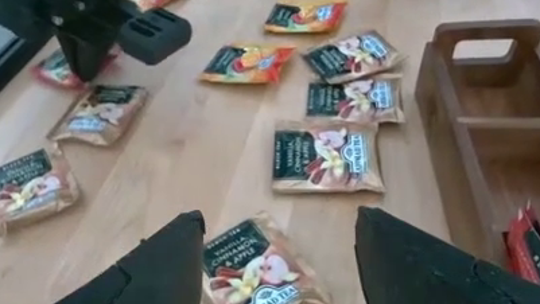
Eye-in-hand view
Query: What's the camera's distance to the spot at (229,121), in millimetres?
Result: 353 millimetres
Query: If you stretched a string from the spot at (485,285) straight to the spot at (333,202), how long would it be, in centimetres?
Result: 23 centimetres
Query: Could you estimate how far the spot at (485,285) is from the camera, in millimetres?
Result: 68 millimetres
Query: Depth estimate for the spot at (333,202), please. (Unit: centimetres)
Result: 30 centimetres
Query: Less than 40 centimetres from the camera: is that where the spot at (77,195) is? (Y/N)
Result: Y
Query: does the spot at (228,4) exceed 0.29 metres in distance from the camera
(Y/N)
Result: Y
